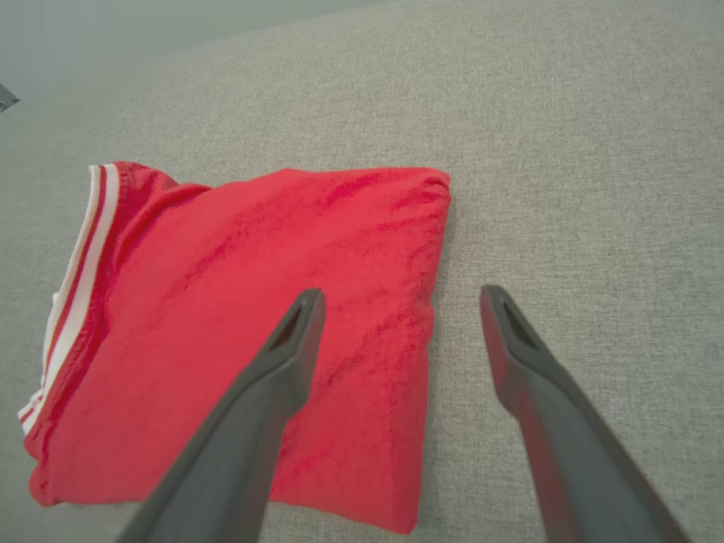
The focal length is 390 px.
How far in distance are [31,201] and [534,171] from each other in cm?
42.8

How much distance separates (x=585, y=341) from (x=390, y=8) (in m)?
0.35

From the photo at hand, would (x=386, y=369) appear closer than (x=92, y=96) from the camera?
Yes

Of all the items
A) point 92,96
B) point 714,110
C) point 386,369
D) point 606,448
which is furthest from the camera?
point 92,96

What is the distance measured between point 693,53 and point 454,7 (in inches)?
7.41

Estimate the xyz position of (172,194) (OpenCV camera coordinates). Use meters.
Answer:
(-0.118, -0.048, 0.248)

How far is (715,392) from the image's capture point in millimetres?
146

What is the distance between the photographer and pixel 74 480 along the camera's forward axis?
8.16 inches

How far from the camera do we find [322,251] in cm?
19.5

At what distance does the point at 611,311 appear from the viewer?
17.0 centimetres

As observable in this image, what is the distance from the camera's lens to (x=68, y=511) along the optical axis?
229 millimetres

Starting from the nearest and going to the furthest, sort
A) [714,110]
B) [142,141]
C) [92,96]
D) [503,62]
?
[714,110] < [503,62] < [142,141] < [92,96]

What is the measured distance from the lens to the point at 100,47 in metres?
0.81

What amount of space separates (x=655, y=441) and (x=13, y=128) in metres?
0.68

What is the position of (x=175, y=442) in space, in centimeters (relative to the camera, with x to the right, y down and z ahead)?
(-8.7, 8.0, 18.6)

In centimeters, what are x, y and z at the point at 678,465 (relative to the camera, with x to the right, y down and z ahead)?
(12.3, 7.6, 14.2)

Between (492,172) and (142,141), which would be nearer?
(492,172)

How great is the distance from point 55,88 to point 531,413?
657 millimetres

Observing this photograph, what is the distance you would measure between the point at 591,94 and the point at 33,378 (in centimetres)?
40.6

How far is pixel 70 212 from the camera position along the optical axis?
0.33 m

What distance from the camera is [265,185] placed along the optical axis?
0.22 metres

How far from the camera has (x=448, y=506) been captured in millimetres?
165

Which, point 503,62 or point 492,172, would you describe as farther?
point 503,62
